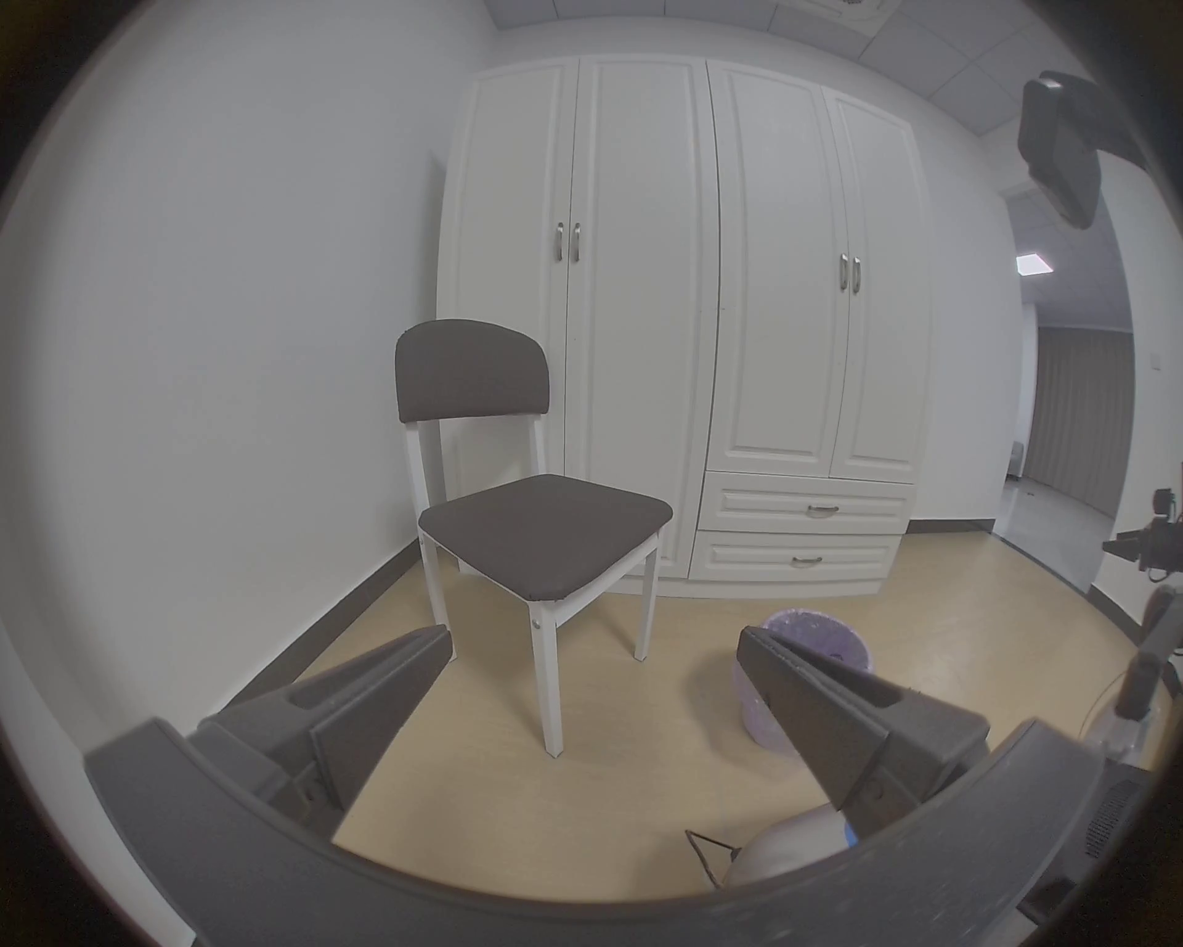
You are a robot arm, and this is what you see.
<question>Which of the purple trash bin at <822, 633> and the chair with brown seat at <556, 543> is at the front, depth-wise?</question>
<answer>the chair with brown seat</answer>
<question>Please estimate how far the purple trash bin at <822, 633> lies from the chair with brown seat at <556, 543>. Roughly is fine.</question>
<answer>0.61 meters</answer>
